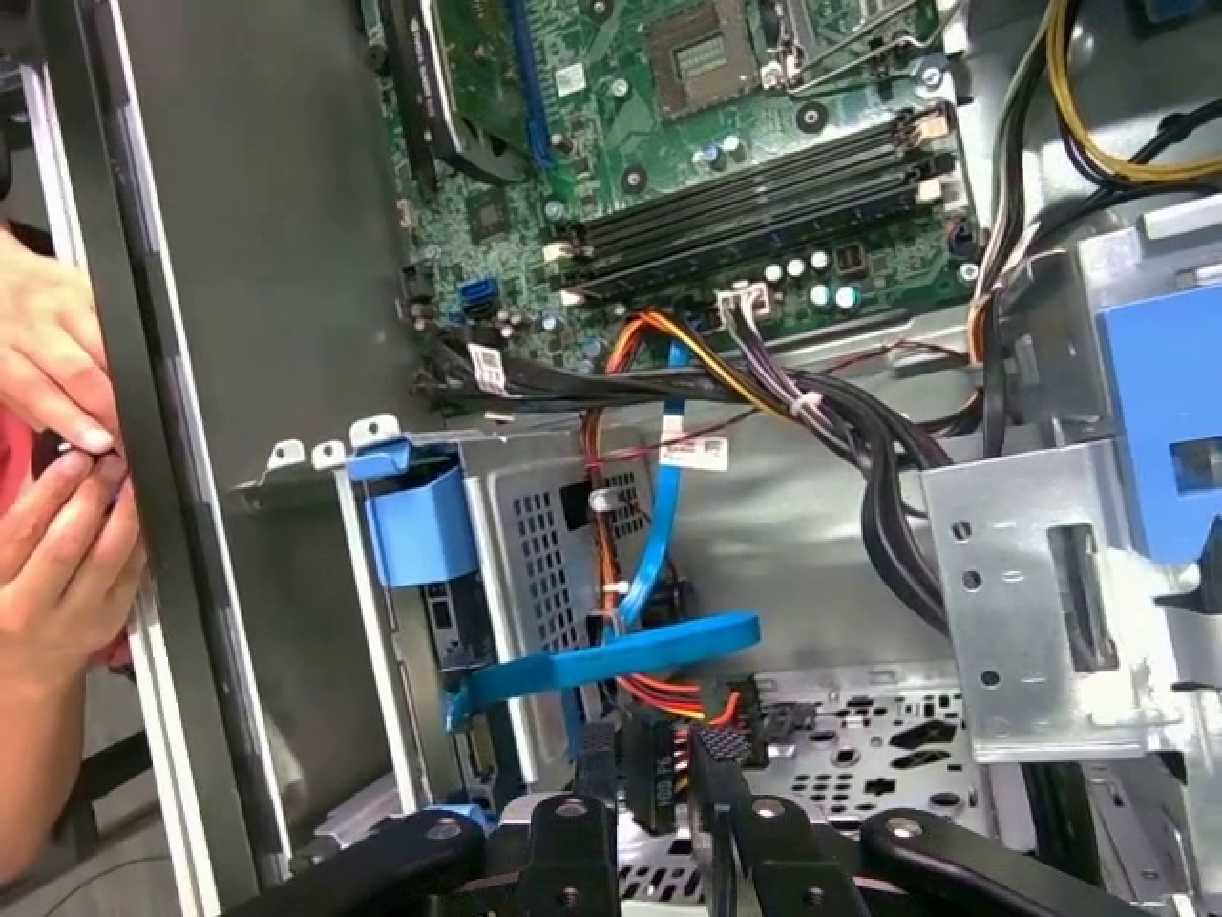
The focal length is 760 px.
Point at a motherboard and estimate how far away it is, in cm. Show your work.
Location: (604, 161)
Endpoints: (396, 186), (963, 186)
Apparent span = 963 - 396 = 567 px
True span ≈ 25.6 cm
Depth = focal length * true span / apparent span = 760 * 25.6 / 567 = 34.3 cm
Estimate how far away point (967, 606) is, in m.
0.15
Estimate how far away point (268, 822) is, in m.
0.23
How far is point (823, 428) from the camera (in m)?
0.24
